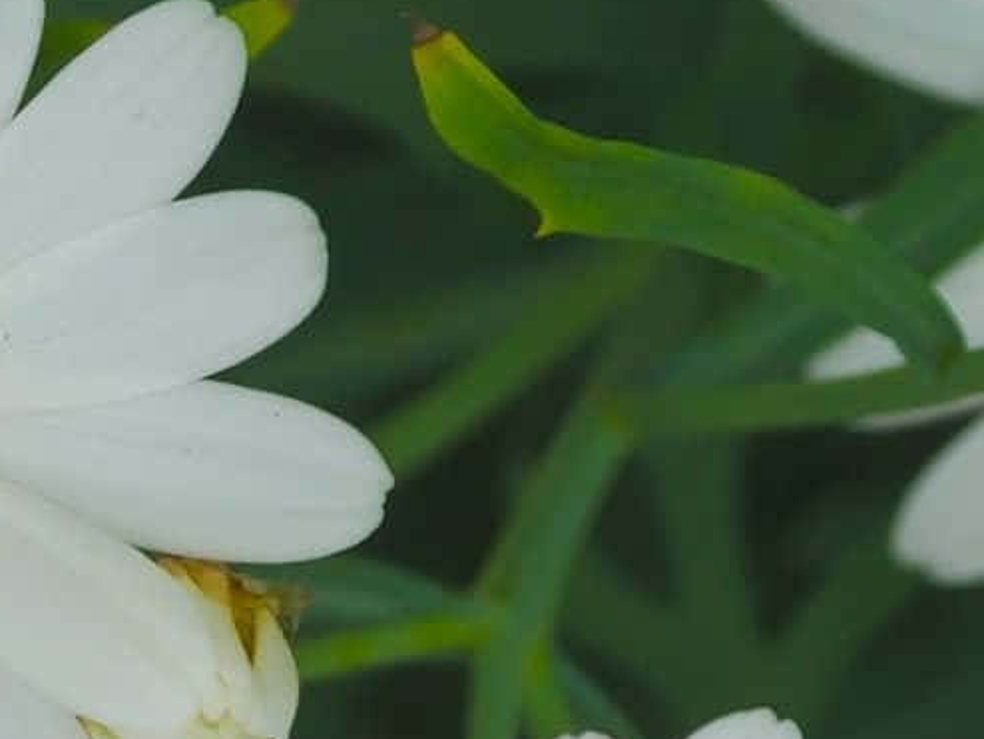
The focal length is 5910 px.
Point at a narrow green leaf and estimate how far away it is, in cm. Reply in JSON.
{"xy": [676, 202], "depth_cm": 26.3}
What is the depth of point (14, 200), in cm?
26.1
